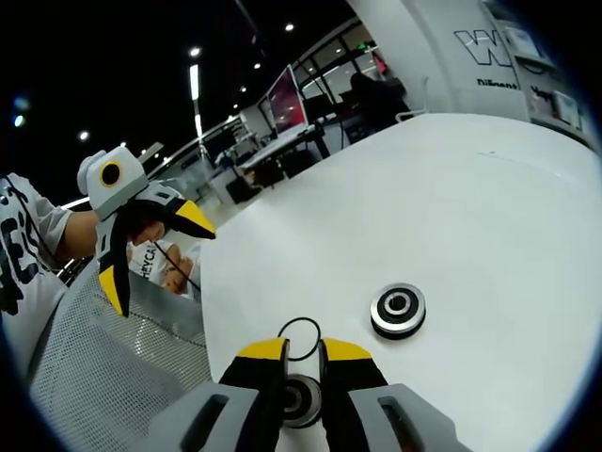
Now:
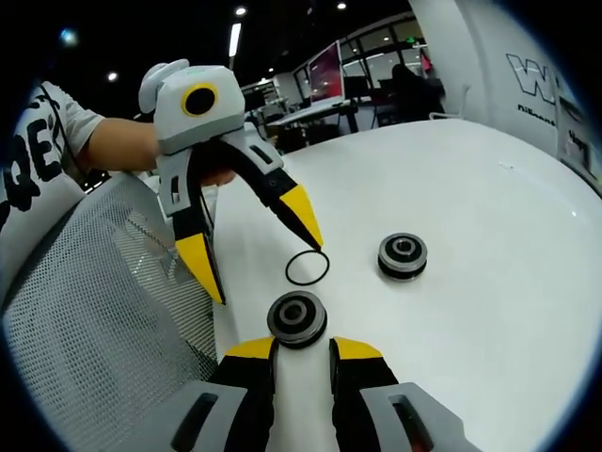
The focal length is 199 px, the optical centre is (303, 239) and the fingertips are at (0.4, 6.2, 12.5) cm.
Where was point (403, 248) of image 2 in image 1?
[396, 306]
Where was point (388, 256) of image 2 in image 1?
[381, 318]
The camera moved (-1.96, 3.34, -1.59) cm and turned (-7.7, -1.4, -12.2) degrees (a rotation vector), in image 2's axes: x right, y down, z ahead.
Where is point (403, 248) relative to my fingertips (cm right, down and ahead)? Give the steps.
Match in image 1: (396, 306)
Lens distortion: too large to triangulate
Depth ≈ 14.6 cm
Right of the camera ≈ 8.0 cm
Down from the camera ≈ 0.7 cm
From the fingertips = (right, down, depth) - fingertips = (8.0, 0.7, 14.6) - (0.4, 6.2, 12.5) = (7.6, -5.5, 2.1) cm
Would the fingertips close on that exact spot? no
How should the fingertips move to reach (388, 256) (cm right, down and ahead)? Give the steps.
Match in image 1: (381, 318)
Lens distortion: too large to triangulate
Depth ≈ 14.4 cm
Right of the camera ≈ 6.5 cm
Down from the camera ≈ 1.3 cm
From the fingertips = (right, down, depth) - fingertips = (6.5, 1.3, 14.4) - (0.4, 6.2, 12.5) = (6.1, -4.9, 1.9) cm
Would the fingertips close on that exact spot? no
